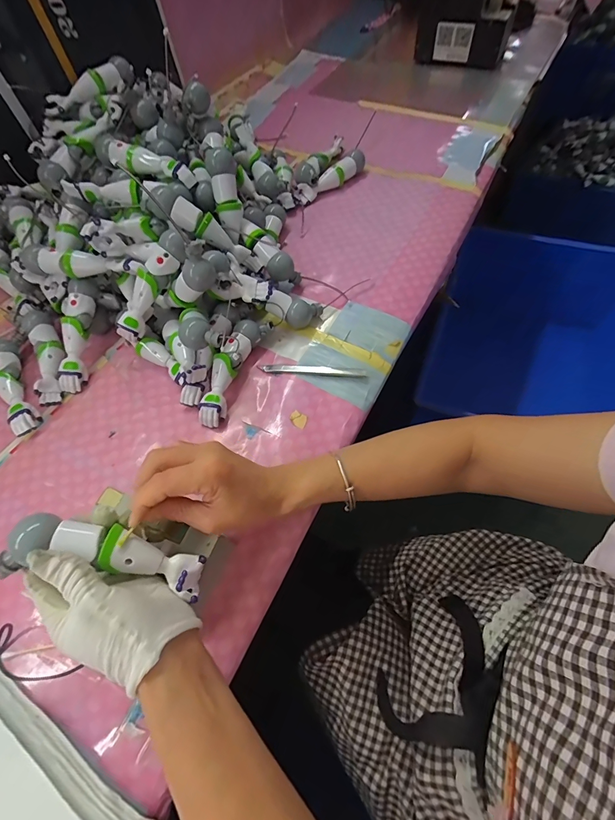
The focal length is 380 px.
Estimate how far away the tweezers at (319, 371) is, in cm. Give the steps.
Opposite edges: (259, 368), (366, 374)
True size across the line of sight: about 13.1 cm
Apparent size = sqrt((366 - 259)^2 + (374 - 368)^2) = 107 px
Depth = focal length * true size / apparent size = 380 * 13.1 / 107 = 46.5 cm
